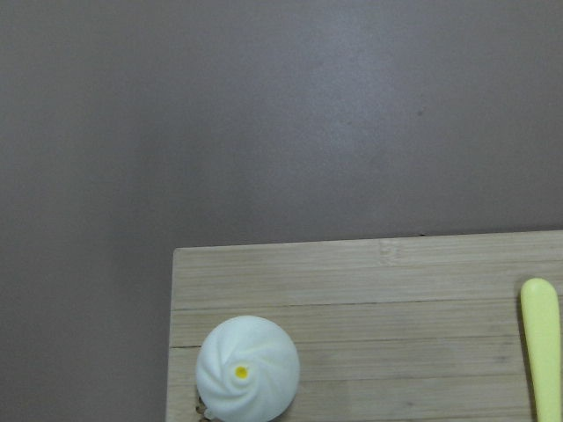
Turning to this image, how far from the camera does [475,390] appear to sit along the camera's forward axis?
0.24 m

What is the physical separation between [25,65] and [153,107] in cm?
12.1

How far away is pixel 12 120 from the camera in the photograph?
32.8 cm

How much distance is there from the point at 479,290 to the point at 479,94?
15.7 centimetres

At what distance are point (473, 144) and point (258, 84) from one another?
173mm

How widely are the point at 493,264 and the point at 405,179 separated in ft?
0.27

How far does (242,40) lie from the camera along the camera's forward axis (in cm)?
34.1

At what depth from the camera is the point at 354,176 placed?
0.30 m

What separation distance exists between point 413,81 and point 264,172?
14.0 cm

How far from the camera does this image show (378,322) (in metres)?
0.26

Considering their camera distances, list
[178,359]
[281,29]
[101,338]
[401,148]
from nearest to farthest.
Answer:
1. [178,359]
2. [101,338]
3. [401,148]
4. [281,29]

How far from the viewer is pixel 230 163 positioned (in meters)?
0.31

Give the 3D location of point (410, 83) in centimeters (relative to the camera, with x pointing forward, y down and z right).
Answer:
(32.4, -10.0, 10.2)

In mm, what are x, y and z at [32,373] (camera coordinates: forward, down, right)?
(273, 110, -169)

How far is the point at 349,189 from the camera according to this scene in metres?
0.30

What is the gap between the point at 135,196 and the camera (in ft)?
1.00

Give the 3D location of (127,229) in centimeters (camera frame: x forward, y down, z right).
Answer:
(29.9, 1.5, -11.4)

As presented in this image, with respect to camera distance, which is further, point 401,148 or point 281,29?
point 281,29

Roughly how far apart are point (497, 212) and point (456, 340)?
0.328ft

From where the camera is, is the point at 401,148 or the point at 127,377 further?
the point at 401,148

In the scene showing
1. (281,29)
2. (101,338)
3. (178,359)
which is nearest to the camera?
(178,359)

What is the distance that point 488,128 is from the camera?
310 mm

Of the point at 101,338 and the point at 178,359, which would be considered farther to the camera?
the point at 101,338
